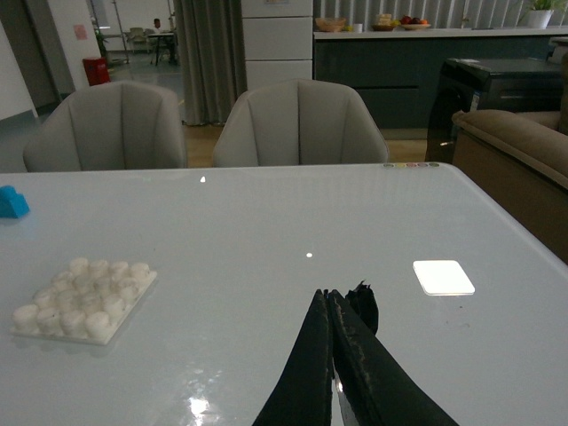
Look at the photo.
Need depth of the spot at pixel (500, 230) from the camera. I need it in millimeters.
619
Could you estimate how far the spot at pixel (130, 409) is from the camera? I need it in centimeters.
34.6
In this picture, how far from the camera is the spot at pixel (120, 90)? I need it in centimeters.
101.9
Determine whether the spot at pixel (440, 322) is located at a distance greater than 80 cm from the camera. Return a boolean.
false
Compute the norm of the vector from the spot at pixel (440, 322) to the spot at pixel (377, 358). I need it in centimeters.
41.8
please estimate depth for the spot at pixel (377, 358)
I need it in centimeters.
7.1
